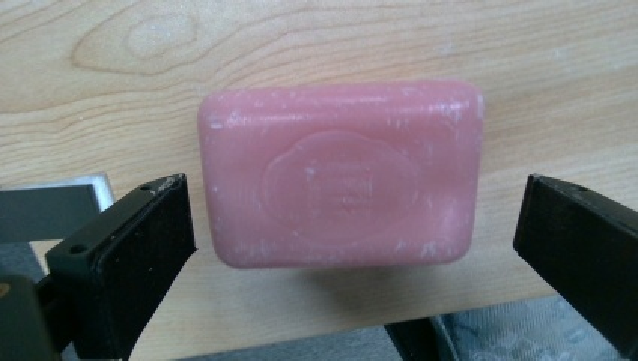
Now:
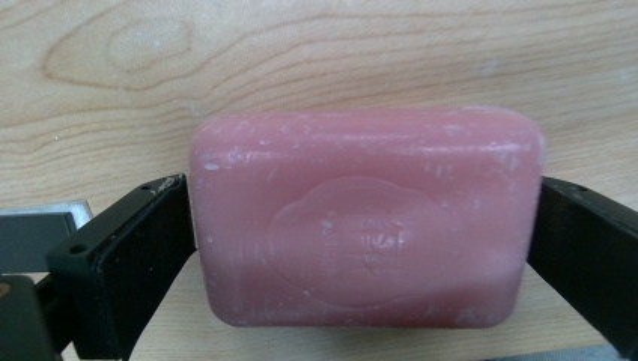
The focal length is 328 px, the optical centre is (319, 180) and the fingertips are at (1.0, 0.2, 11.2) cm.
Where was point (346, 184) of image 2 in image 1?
[326, 140]
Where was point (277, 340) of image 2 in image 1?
[275, 298]
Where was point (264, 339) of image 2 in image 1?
[263, 297]
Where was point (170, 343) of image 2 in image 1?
[179, 304]
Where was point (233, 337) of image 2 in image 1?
[236, 297]
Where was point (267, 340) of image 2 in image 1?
[265, 299]
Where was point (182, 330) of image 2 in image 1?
[189, 291]
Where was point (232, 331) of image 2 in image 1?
[234, 291]
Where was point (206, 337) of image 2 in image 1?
[211, 298]
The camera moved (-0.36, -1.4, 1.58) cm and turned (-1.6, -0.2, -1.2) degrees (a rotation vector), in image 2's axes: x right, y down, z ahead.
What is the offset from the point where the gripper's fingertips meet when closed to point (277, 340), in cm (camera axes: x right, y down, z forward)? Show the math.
In image 1: (275, 298)
Lens distortion: small
Without the rotation = (275, 298) rotated by (1.6, 0.2, 1.2) degrees = (274, 287)
Disparity in y = 287 - 340 = -53 px
Pixels from centre = 287 - 180 = 107 px
Depth = (focal length * move down - pixels from centre * move ahead) / disparity = (328 * (-1.4) - 107 * 1.58) / (-53) = (-459.2 - 169.06) / (-53) = -628.26 / (-53) = 11.9 cm
Right of the camera = (x - centre x) * depth / focal length = (277 - 319) * 11.9 / 328 = -1.5 cm
Down from the camera = (y - centre y) * depth / focal length = (340 - 180) * 11.9 / 328 = 5.8 cm
Offset = (right, down, depth) - fingertips = (-1.5, 5.8, 11.9) - (1.0, 0.2, 11.2) = (-2.5, 5.6, 0.7) cm
Between the fingers? no
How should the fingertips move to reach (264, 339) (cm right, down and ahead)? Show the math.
In image 1: (263, 297)
Lens distortion: small
Without the rotation = (263, 297) rotated by (1.6, 0.2, 1.2) degrees = (262, 286)
Disparity in y = 286 - 339 = -53 px
Pixels from centre = 286 - 180 = 106 px
Depth = (focal length * move down - pixels from centre * move ahead) / disparity = (328 * (-1.4) - 106 * 1.58) / (-53) = (-459.2 - 167.48) / (-53) = -626.68 / (-53) = 11.8 cm
Right of the camera = (x - centre x) * depth / focal length = (264 - 319) * 11.8 / 328 = -2.0 cm
Down from the camera = (y - centre y) * depth / focal length = (339 - 180) * 11.8 / 328 = 5.7 cm
Offset = (right, down, depth) - fingertips = (-2.0, 5.7, 11.8) - (1.0, 0.2, 11.2) = (-3.0, 5.5, 0.6) cm
Between the fingers? no
